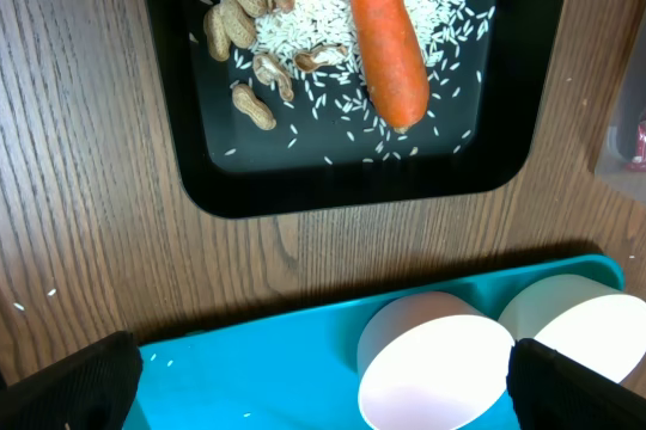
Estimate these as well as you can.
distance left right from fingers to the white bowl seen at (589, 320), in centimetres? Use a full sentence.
Compared with the fingertips, the white bowl seen at (589, 320) sits off to the side by 19.3 cm right.
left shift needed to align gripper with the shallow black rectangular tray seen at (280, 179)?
yes
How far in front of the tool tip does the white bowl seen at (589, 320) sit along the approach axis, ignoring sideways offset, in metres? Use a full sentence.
Counting only the direction the gripper points, the white bowl seen at (589, 320) is ahead of the jaw tips by 0.149 m.
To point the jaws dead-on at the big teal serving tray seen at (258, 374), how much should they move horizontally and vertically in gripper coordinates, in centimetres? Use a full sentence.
The sideways and vertical offset from the gripper's axis to the big teal serving tray seen at (258, 374) is 5.1 cm left and 17.0 cm down.
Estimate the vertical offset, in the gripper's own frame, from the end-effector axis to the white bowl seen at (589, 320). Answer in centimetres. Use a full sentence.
For the arm to point straight at the white bowl seen at (589, 320), its up/down shift in the end effector's frame is 12.0 cm down.
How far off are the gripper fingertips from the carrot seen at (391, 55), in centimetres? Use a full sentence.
The distance from the fingertips to the carrot seen at (391, 55) is 14.8 cm.
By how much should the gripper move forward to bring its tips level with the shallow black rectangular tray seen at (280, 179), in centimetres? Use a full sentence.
The shallow black rectangular tray seen at (280, 179) lies ahead of the gripper tips, along the gripper axis, by 14.5 cm.
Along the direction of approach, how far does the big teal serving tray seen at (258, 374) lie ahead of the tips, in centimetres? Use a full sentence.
To be level with the big teal serving tray seen at (258, 374), the gripper must still advance 14.5 cm.
